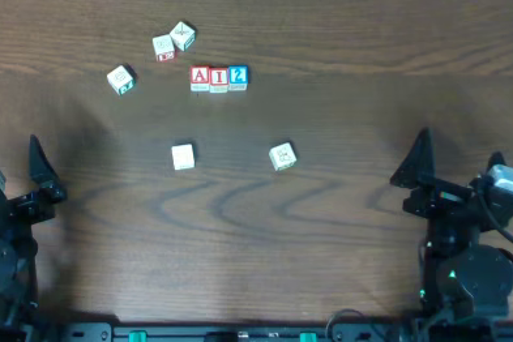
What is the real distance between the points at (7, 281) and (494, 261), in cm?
47.7
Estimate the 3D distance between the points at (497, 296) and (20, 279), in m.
0.470
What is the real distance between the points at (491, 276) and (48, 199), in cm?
49.7
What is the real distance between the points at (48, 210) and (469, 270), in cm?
46.4
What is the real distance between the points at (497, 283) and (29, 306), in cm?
48.3
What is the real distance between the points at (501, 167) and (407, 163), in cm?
11.3
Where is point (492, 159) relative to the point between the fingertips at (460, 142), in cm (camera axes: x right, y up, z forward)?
4.2, -2.2, 0.2
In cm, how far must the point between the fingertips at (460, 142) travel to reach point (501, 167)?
5.6
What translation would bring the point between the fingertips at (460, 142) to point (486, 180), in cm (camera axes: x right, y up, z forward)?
3.4, -4.8, 0.3
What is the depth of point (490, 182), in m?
0.751
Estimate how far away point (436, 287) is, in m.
0.656
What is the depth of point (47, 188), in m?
0.703
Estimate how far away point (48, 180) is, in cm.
70.0
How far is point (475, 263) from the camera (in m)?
0.591
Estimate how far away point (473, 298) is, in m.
0.577
